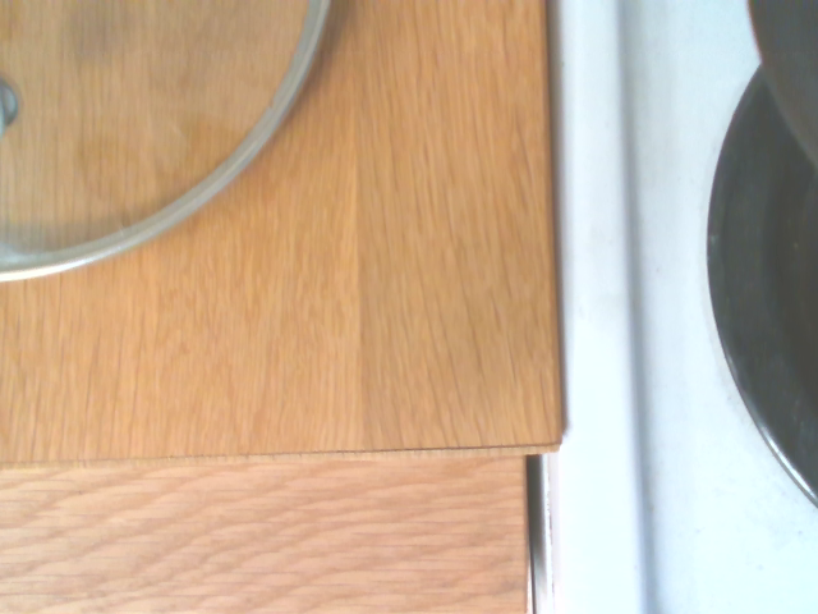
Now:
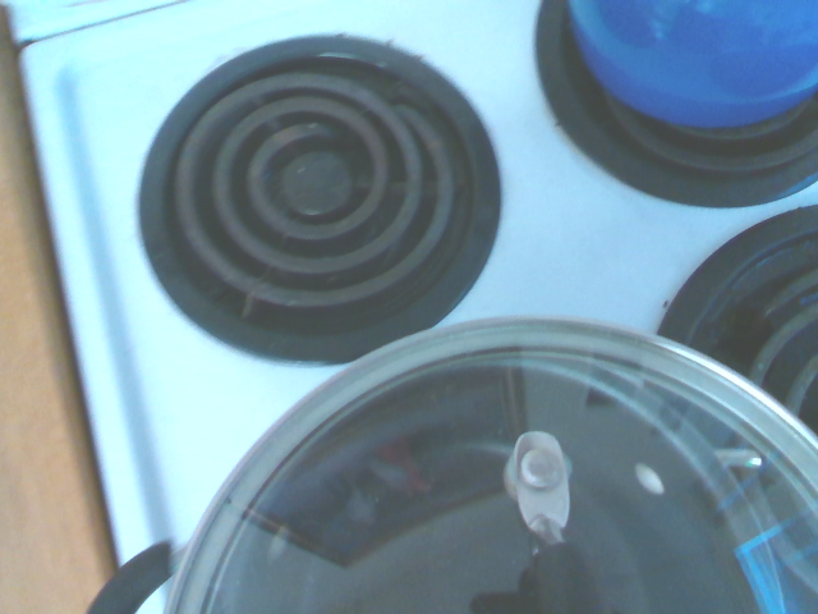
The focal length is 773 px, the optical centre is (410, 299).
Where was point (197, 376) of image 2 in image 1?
out of view
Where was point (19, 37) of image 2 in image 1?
out of view
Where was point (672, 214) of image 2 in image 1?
out of view
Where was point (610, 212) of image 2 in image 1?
out of view
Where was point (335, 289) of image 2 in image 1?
out of view
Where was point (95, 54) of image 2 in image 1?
out of view
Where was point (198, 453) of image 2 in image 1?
out of view
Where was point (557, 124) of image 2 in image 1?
out of view
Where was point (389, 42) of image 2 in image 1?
out of view
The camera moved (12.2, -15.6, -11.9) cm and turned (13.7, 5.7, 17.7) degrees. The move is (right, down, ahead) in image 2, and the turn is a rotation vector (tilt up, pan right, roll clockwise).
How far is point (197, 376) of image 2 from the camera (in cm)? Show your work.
Same point in image 1: out of view, so can't triangulate
Estimated depth ≈ 36.5 cm
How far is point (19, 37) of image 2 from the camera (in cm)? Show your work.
Same point in image 1: out of view, so can't triangulate
Estimated depth ≈ 42.8 cm
